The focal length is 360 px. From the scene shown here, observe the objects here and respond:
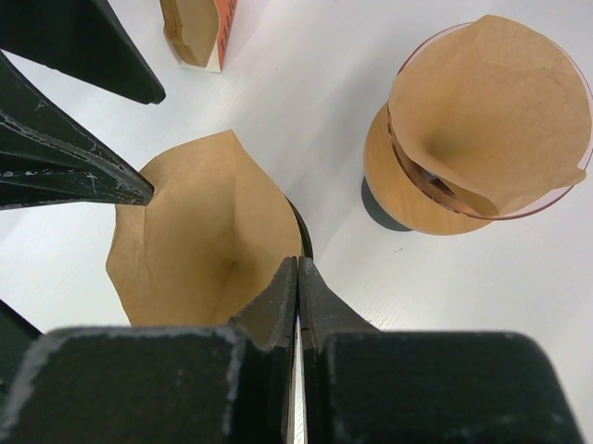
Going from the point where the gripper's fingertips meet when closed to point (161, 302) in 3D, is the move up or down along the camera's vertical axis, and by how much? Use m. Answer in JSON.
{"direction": "down", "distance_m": 0.027}

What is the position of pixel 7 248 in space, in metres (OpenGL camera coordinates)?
(-0.347, -0.029, -0.424)

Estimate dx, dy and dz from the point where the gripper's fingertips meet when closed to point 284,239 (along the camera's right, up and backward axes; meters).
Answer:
(-0.007, 0.009, -0.042)

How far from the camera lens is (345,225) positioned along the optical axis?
409mm

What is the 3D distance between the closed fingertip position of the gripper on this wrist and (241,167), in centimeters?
7.3

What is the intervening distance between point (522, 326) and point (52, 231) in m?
0.544

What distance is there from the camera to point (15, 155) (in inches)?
5.12

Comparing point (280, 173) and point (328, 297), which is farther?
point (280, 173)

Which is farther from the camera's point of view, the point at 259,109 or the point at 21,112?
the point at 259,109

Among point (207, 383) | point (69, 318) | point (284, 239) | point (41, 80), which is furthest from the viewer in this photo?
point (41, 80)

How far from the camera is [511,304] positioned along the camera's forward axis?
1.279ft

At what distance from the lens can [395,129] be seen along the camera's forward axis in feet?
0.662

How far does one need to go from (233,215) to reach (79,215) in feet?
1.011

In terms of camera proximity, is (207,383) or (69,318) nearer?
(207,383)

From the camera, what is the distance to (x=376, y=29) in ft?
1.432

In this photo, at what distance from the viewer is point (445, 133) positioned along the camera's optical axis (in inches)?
10.58

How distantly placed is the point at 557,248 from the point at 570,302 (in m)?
0.059

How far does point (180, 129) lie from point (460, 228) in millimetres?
332

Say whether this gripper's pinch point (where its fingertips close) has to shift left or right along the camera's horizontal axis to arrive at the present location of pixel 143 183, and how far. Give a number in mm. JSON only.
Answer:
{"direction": "left", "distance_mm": 73}

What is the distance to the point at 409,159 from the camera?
0.660ft

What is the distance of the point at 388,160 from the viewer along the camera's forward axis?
0.274 m

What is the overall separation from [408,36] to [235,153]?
34.8 cm

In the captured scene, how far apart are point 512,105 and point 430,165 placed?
0.260ft

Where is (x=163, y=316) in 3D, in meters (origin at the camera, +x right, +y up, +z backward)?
(-0.076, -0.051, -0.199)

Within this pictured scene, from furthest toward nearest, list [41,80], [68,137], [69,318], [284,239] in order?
1. [41,80]
2. [69,318]
3. [284,239]
4. [68,137]

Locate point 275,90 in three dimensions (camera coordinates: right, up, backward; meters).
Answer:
(-0.030, 0.161, -0.432)

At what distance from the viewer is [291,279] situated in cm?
11.5
